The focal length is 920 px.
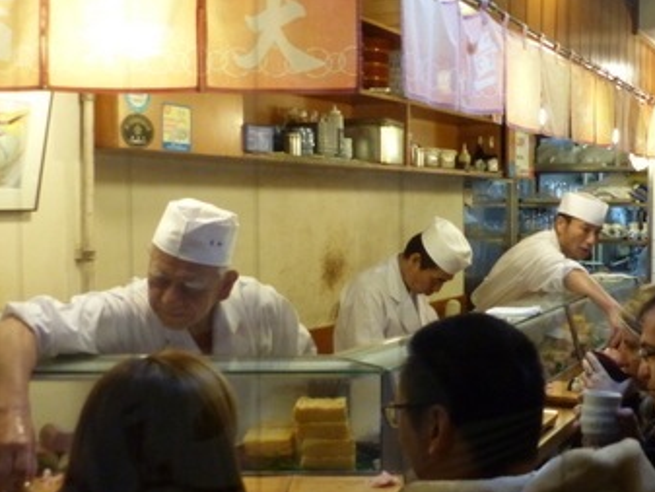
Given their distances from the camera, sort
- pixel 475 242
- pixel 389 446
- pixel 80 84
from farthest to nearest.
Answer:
pixel 475 242 → pixel 80 84 → pixel 389 446

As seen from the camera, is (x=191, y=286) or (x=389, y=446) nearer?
(x=389, y=446)

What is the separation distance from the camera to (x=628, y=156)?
229 inches

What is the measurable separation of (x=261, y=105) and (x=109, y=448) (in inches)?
98.5

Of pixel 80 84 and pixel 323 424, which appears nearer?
pixel 323 424

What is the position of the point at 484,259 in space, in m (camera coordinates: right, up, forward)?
(0.67, -0.06, 3.88)

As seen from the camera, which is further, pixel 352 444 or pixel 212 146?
pixel 212 146

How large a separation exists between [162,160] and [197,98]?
309 millimetres

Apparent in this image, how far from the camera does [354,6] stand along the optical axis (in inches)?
91.9

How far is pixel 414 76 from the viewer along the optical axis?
268cm

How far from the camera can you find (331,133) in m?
3.70

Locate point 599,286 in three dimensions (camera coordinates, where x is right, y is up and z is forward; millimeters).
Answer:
(1101, -164, 3638)

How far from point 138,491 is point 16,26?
1581 mm

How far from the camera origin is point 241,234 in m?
3.67

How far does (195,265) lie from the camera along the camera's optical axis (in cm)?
242

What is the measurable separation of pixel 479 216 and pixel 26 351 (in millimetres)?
2938

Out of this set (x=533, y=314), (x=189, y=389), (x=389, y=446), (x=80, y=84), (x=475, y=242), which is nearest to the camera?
(x=189, y=389)

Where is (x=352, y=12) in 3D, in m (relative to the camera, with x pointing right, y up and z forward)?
(0.07, 0.58, 2.33)

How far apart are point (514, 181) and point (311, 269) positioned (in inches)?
60.1

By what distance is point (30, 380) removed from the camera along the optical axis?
2081mm

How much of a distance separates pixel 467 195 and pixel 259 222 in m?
1.23

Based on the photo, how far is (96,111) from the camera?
304 cm

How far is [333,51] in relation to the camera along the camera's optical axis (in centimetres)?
233
